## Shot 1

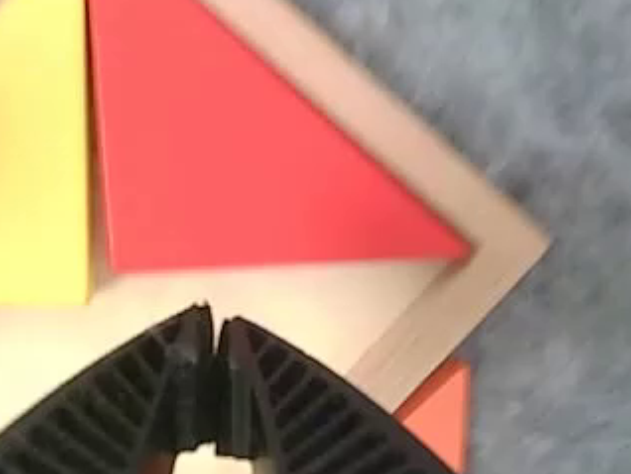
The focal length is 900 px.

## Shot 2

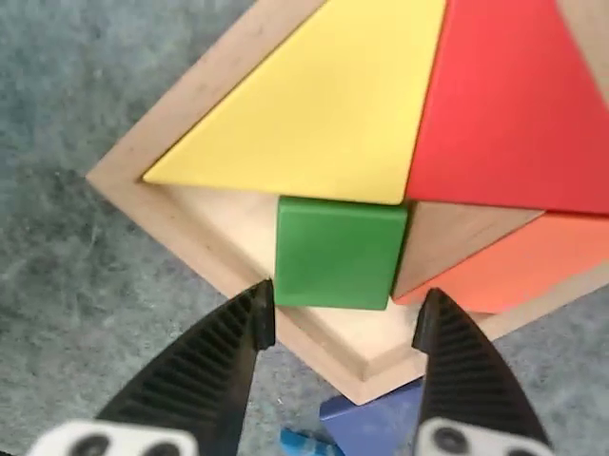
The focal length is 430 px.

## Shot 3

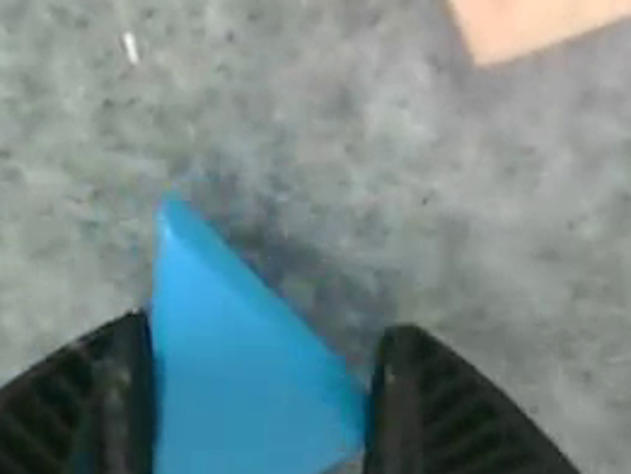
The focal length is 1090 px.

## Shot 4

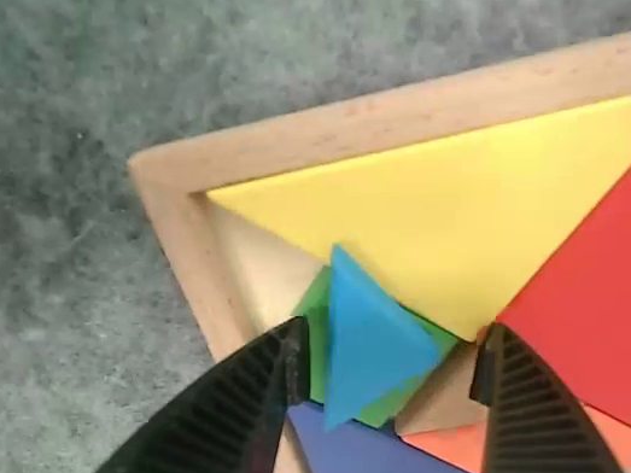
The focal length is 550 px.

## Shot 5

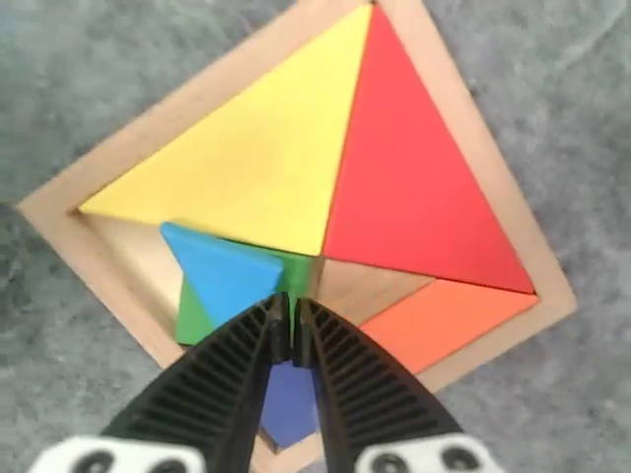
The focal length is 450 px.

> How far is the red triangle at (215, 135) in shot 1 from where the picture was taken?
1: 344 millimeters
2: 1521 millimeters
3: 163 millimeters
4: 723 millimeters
3: 163 millimeters
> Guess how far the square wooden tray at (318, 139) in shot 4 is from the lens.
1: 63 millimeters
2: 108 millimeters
2: 108 millimeters
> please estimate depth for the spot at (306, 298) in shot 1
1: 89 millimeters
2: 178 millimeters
2: 178 millimeters
